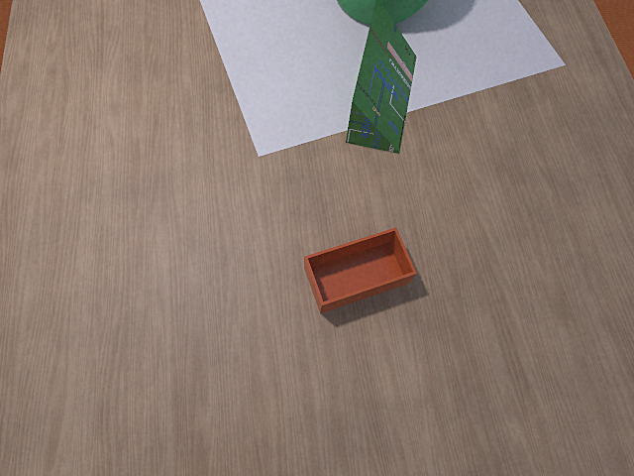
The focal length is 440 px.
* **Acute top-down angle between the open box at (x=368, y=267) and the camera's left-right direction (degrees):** 19
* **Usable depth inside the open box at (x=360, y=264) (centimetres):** 2.8
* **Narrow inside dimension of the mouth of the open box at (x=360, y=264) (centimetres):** 3.9
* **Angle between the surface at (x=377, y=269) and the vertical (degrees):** 90
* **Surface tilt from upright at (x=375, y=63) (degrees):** 41
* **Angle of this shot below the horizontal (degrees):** 68
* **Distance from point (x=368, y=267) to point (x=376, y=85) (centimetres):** 17.5
